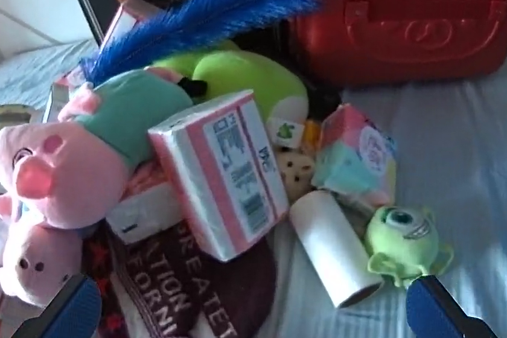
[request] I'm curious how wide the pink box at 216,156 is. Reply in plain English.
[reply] About 79 mm.
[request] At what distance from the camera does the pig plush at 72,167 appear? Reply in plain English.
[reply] The depth is 241 mm.
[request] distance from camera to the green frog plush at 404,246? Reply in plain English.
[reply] The camera is 252 mm from the green frog plush at 404,246.
